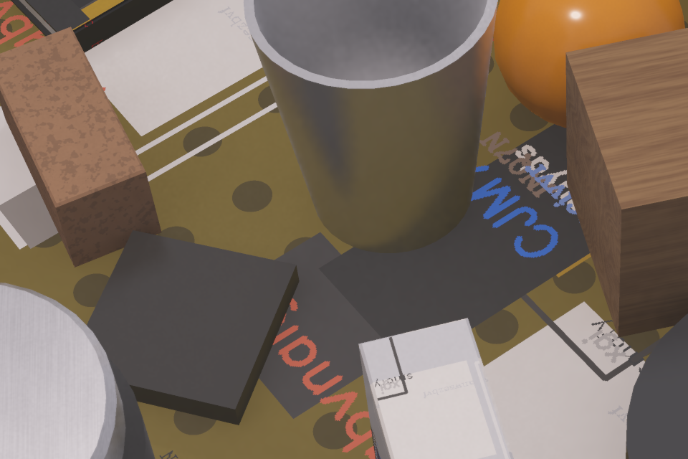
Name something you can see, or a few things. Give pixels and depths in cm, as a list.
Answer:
- tile (192, 323): 63.4 cm

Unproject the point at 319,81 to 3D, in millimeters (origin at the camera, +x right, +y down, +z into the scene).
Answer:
(-7, -42, 581)

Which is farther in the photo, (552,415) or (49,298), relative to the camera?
(552,415)

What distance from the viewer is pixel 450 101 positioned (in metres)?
0.596

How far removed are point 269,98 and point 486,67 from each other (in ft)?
0.378

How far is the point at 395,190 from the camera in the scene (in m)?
0.623

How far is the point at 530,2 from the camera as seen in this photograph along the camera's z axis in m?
0.646

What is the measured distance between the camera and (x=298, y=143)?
2.043 feet

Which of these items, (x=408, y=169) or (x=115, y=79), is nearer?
(x=408, y=169)

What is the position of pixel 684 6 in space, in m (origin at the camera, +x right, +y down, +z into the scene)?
(0.118, -0.077, 0.710)

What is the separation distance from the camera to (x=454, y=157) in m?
0.623

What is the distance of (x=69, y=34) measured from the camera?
26.89 inches

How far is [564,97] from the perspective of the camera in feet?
2.122

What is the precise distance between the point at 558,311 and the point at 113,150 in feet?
0.488

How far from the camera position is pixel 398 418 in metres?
0.519

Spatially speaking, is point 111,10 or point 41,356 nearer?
point 41,356

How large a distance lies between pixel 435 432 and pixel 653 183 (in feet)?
0.371
